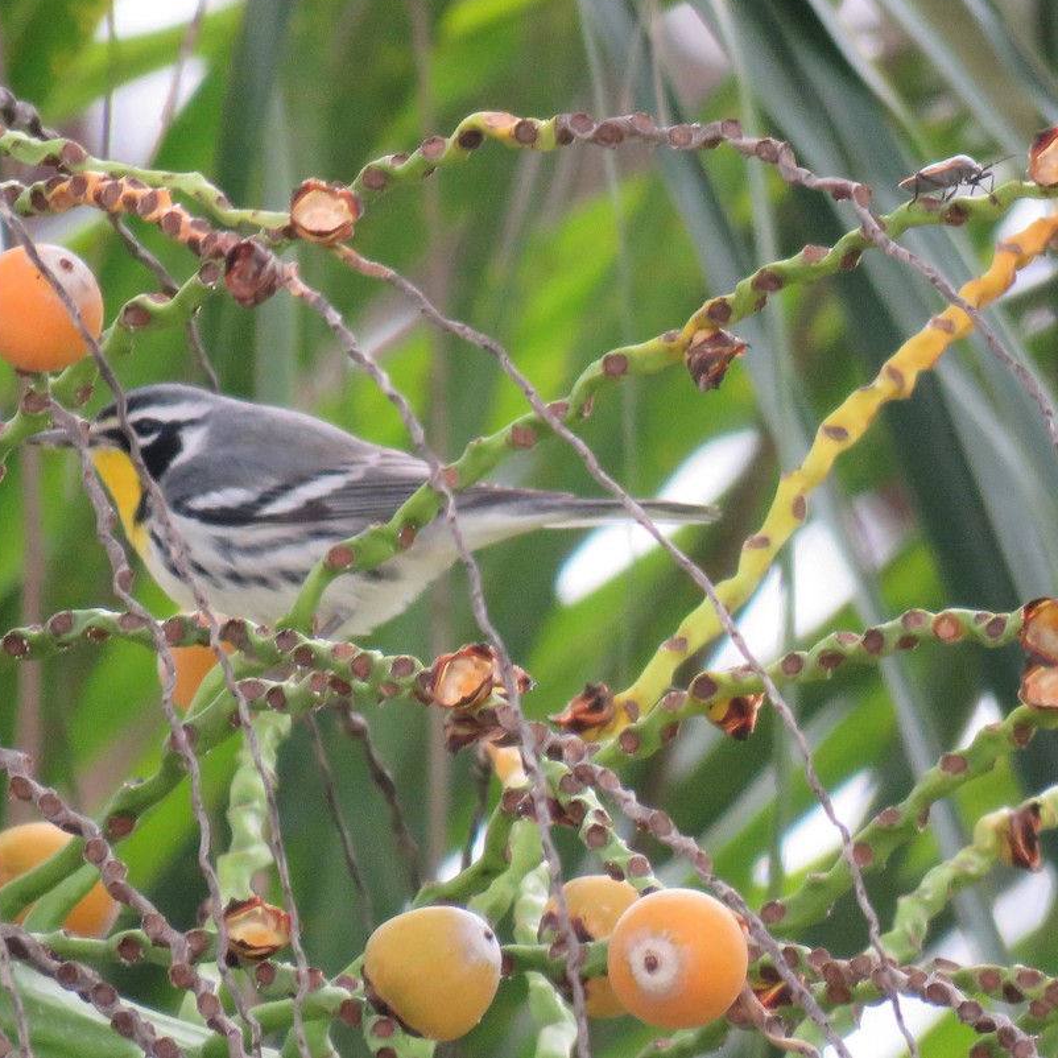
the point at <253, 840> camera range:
58.7 centimeters
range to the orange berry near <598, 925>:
58.6 centimeters
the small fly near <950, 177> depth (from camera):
54.6 centimeters
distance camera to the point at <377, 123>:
86.5 centimeters
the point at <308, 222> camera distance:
54.3 centimeters
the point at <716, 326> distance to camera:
55.0 centimeters
